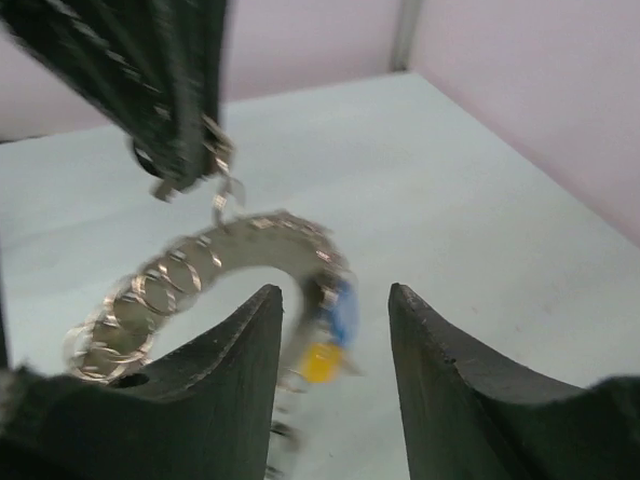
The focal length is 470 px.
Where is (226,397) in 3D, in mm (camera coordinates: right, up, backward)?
(-14, -24, -72)

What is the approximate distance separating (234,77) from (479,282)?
1.765ft

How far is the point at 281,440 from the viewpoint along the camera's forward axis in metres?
0.386

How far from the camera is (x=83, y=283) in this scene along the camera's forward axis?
48.1 cm

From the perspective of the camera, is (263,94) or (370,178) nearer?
(370,178)

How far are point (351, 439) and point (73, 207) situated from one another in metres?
0.411

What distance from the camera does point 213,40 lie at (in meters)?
0.147

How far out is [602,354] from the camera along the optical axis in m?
0.470

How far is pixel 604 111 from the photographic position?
1.949ft

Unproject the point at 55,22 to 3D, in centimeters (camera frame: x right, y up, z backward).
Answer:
(-8.1, 6.7, -14.5)

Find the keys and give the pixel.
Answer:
(338, 315)

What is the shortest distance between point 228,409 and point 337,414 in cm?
35.6

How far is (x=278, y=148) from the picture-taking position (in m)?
0.673

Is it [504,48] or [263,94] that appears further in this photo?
[263,94]

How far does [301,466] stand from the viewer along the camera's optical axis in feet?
1.225

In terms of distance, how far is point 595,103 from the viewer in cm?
60.3

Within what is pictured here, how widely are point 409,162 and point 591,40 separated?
280 millimetres
